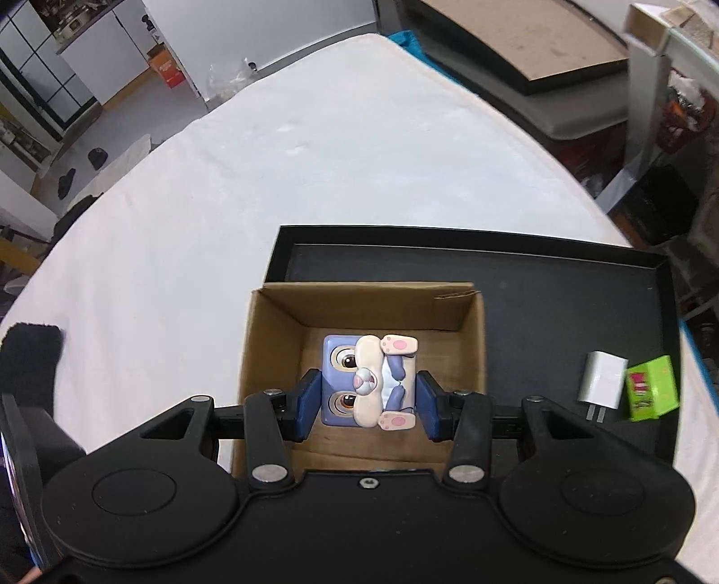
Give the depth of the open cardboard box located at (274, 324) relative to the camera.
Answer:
26.0 cm.
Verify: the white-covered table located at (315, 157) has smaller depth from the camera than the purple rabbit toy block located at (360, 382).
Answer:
Nope.
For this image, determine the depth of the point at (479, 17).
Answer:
44.6 cm.
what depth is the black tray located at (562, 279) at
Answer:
29.1 cm.
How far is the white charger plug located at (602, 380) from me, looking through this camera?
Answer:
23.7 cm.
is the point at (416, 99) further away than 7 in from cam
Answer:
Yep.
